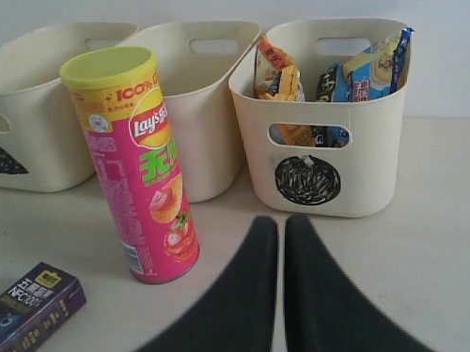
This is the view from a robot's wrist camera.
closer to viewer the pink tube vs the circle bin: the pink tube
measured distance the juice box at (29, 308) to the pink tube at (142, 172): 14.8cm
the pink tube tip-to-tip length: 21.8cm
